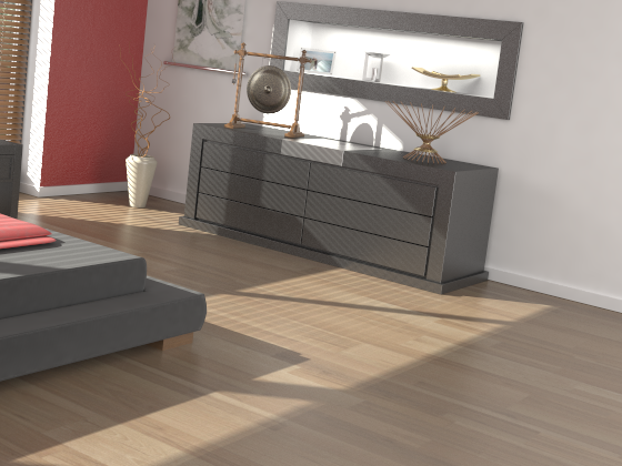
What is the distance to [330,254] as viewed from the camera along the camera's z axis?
5.22 meters

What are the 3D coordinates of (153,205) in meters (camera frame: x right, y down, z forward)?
(-1.01, -0.18, 6.30)

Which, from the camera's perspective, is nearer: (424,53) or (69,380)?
(69,380)

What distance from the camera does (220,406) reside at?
306 centimetres

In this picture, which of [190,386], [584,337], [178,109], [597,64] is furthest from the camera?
[178,109]

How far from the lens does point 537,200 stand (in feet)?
16.8

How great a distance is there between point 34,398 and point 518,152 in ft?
10.1

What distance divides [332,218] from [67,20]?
221 centimetres

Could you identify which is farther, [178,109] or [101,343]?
[178,109]

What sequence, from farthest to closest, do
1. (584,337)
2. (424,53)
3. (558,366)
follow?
1. (424,53)
2. (584,337)
3. (558,366)

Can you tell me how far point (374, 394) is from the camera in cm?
334

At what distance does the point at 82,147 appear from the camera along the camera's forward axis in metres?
6.36

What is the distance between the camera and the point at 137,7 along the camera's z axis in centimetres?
649

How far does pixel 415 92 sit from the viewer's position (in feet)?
17.9

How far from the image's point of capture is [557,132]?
16.5ft

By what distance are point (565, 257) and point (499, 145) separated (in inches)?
26.7

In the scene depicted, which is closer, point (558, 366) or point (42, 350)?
point (42, 350)

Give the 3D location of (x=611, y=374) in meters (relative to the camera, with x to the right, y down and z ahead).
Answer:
(1.17, 0.55, 3.89)

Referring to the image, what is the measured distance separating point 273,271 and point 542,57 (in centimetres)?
176

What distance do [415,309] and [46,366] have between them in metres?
1.96

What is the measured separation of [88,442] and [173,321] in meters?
0.84

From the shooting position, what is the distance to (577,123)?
16.3 ft

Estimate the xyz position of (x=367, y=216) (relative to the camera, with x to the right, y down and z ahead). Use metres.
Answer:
(0.29, -0.08, 5.07)
